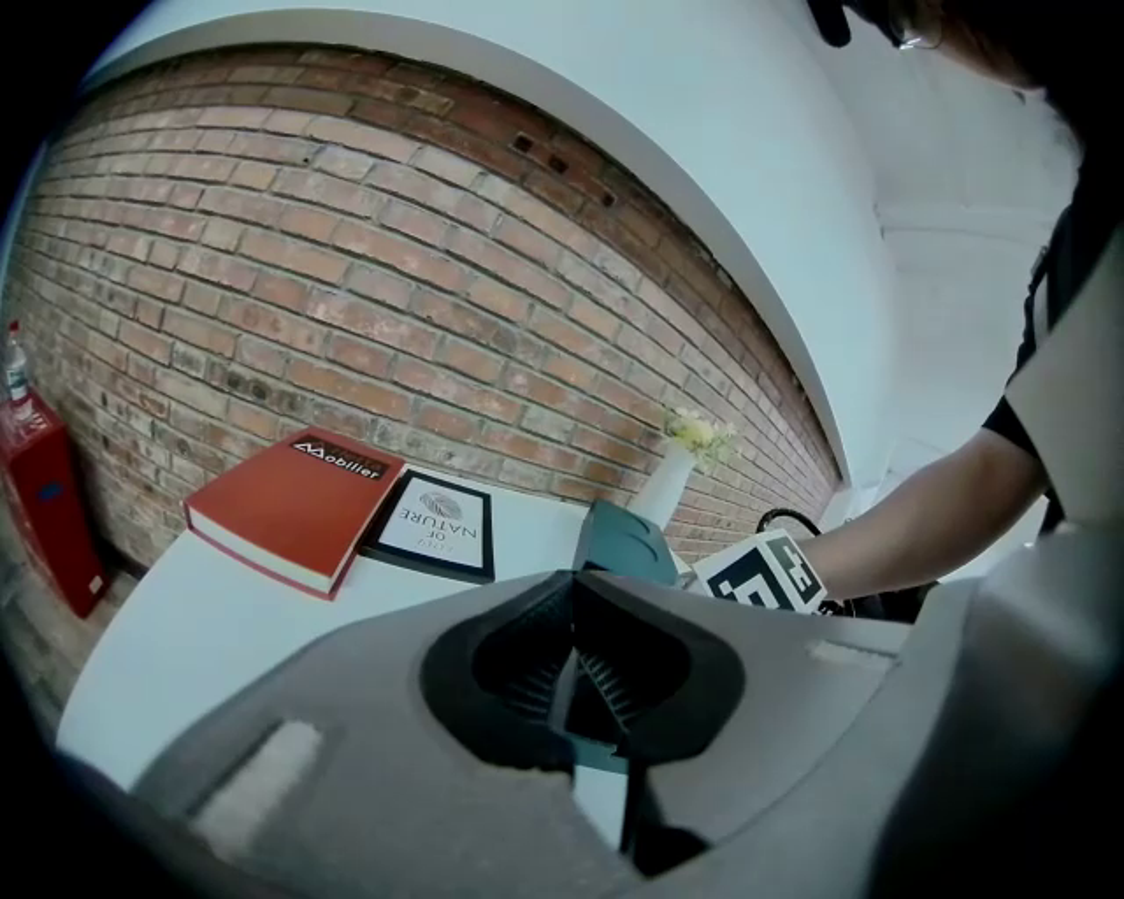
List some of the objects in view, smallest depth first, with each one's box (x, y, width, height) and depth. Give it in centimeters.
black framed sign: [358, 471, 137, 112]; 32.3 cm
teal box: [573, 500, 103, 85]; 39.2 cm
yellow flower: [683, 418, 32, 30]; 51.2 cm
white vase: [627, 441, 68, 89]; 55.9 cm

